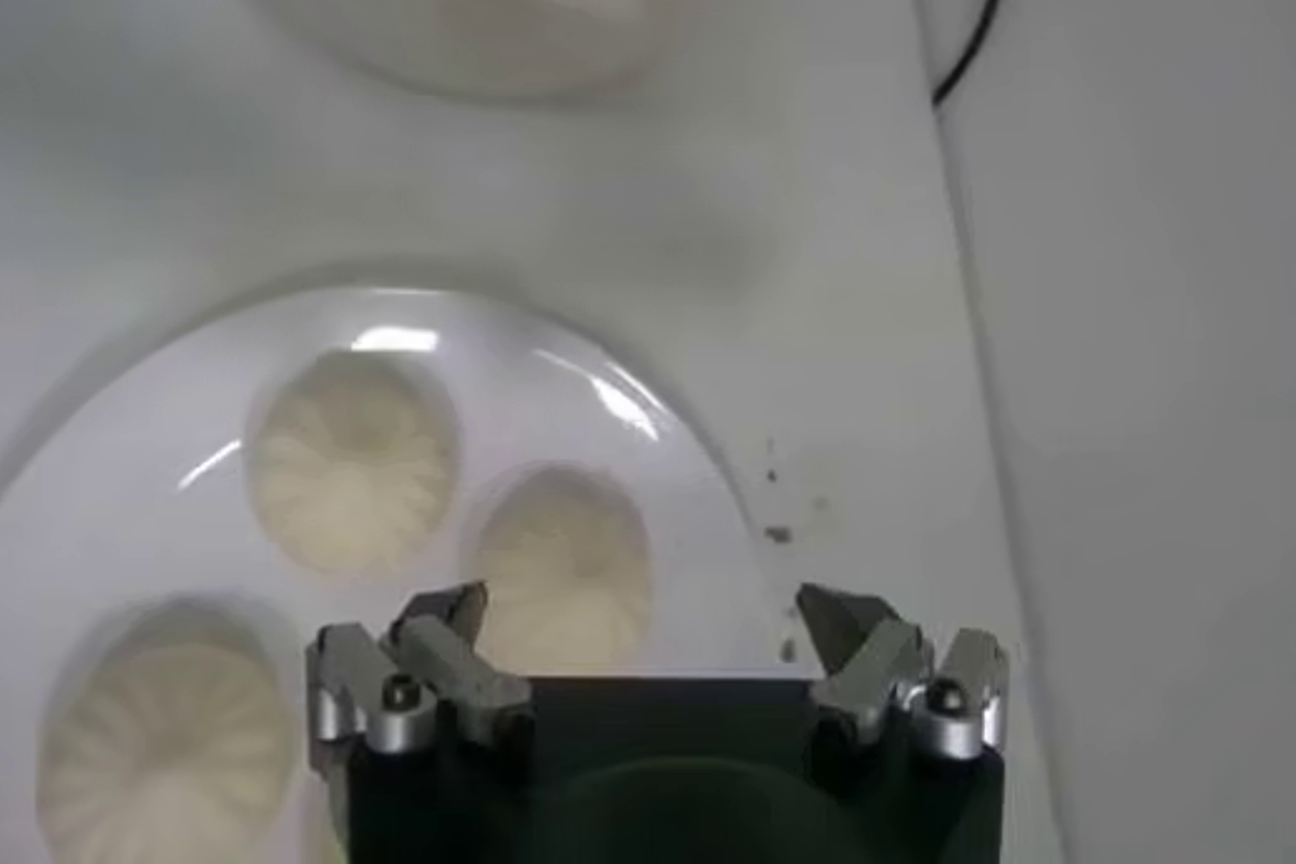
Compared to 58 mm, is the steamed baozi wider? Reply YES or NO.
YES
